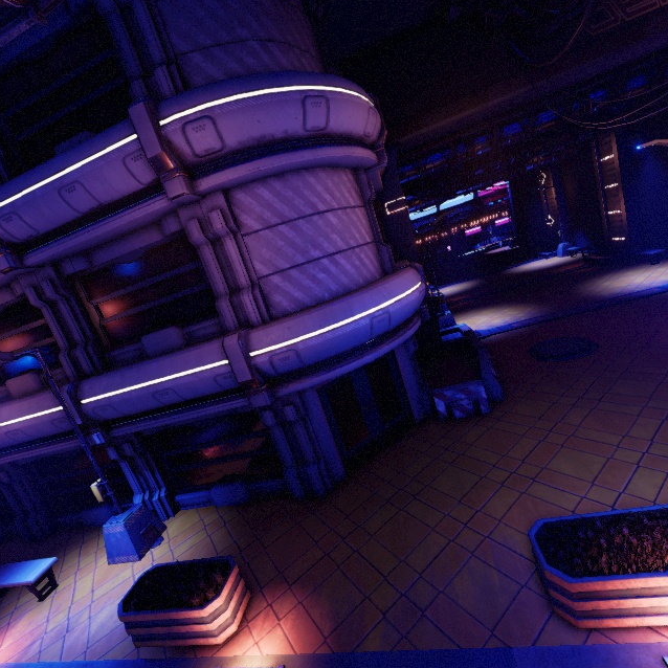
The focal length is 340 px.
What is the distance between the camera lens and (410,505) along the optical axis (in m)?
7.39

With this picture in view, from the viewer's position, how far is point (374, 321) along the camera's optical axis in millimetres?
7590

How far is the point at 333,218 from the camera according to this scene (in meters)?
8.12

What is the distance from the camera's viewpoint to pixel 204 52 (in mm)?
6851

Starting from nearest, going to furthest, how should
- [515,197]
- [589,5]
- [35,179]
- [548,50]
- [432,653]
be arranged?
[432,653], [35,179], [589,5], [548,50], [515,197]

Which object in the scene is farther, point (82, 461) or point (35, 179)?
point (82, 461)

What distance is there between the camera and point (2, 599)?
8770 millimetres

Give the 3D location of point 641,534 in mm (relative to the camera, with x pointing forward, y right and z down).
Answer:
(4474, 4101, 2677)

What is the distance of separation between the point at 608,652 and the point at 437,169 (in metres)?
17.9

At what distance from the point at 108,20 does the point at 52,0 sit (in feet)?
9.51

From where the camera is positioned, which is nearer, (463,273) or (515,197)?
(463,273)

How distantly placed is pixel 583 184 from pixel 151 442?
104ft

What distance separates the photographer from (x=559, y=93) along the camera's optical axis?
566 inches

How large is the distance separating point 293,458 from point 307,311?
398 cm

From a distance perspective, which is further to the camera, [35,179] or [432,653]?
[35,179]

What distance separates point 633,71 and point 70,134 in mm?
21431

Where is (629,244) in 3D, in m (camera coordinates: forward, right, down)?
(20.65, 18.21, -5.51)

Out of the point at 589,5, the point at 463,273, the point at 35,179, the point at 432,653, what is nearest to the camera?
the point at 432,653

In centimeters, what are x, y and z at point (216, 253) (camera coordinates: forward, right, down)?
(768, -270, -184)

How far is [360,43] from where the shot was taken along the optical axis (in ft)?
40.4

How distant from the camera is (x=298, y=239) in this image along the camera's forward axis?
7758 mm

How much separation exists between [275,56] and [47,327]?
30.4ft

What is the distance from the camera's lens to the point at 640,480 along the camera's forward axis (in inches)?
244
